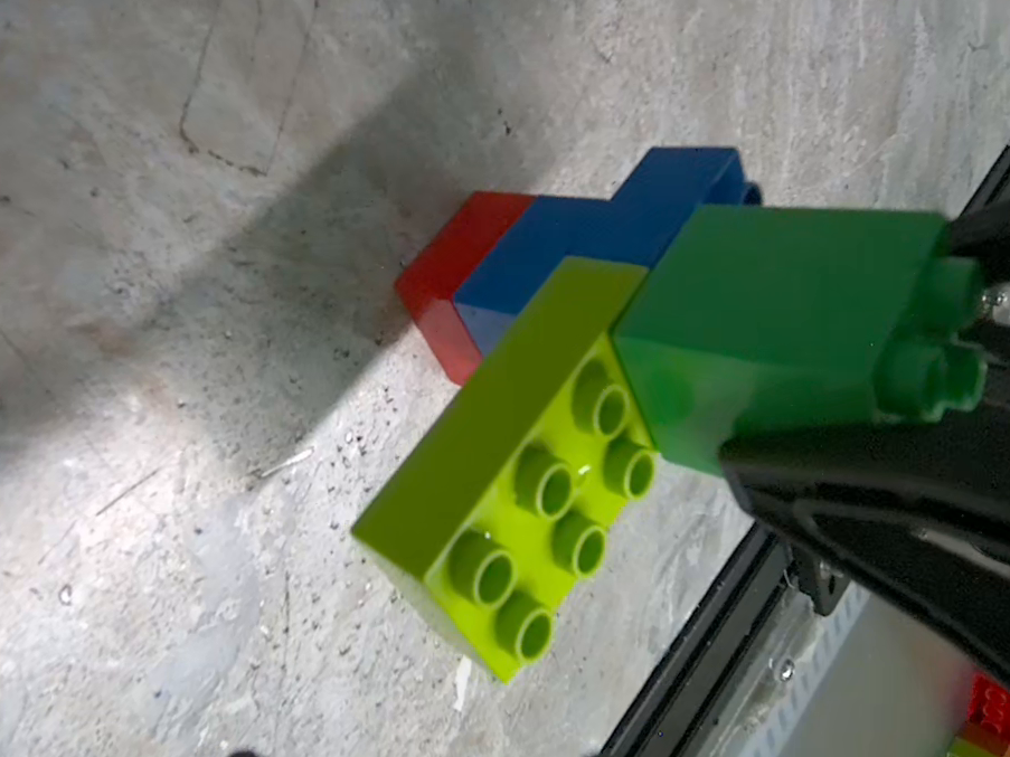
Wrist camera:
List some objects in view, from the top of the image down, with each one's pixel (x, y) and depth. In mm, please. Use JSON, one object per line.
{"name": "blue toy block", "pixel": [660, 195], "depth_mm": 145}
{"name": "red toy block", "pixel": [427, 287], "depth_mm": 162}
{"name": "lime green toy block", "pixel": [510, 500], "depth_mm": 120}

